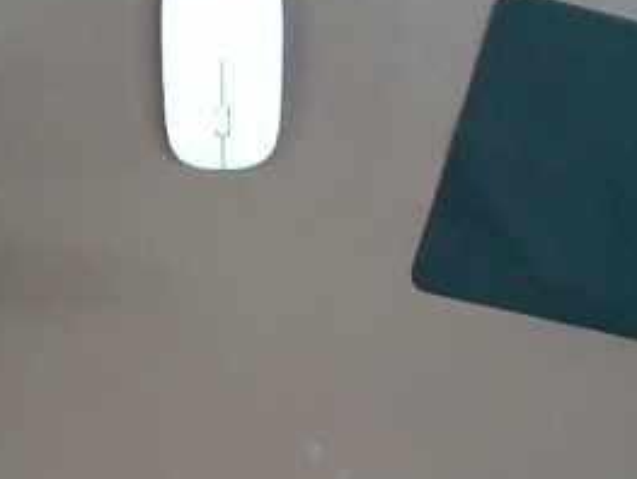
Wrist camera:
Question: What's the distance to the point at (369, 390) from the camera position?
Answer: 534 mm

Question: What's the distance to the point at (6, 61) from the camera position?
Answer: 459 mm

Question: What's the distance to the mouse at (219, 59) from the camera position?
Answer: 455 mm

Question: What's the distance to the point at (294, 434) from the camera position?
Answer: 538 mm

Question: What's the distance to the point at (129, 260) from the camera position?
Answer: 497 mm

Question: What's the distance to the point at (398, 148) from the camera position?
Answer: 495 mm

Question: Find the distance between the point at (345, 255) and the camera.
Answer: 509 mm

